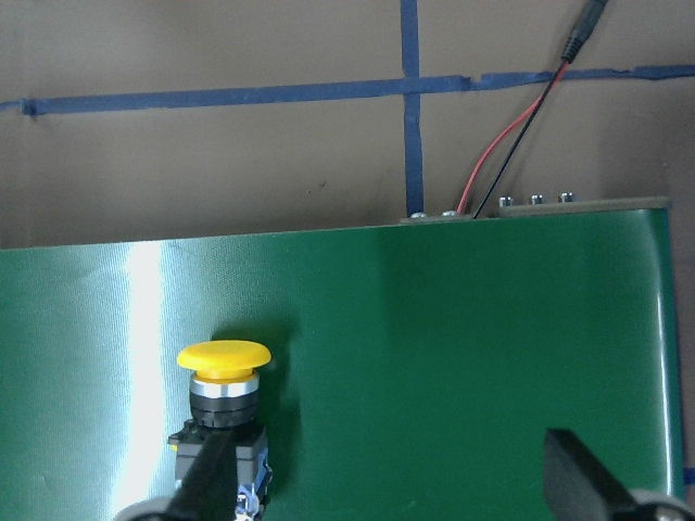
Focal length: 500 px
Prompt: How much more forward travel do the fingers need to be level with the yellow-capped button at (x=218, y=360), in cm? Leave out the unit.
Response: 7

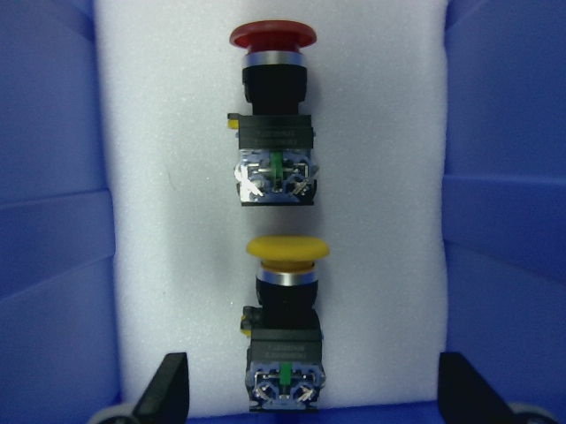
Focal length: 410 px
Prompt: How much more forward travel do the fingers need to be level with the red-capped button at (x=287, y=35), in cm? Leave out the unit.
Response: 2

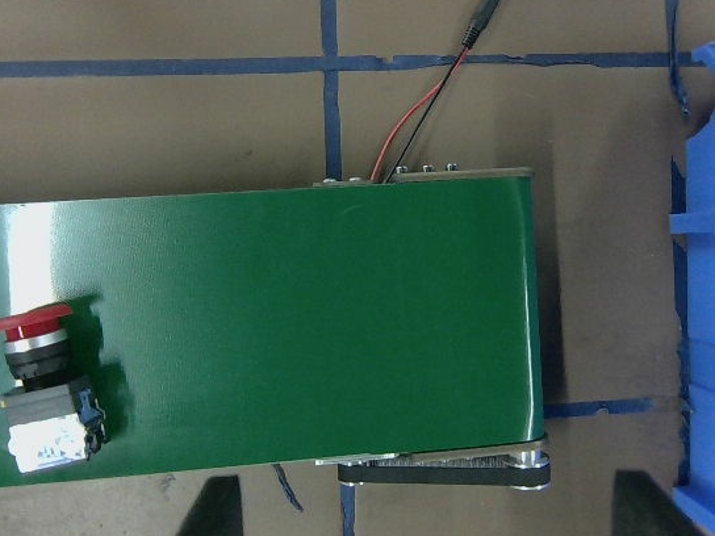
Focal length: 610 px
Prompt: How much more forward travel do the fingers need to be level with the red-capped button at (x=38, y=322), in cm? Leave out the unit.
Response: 15

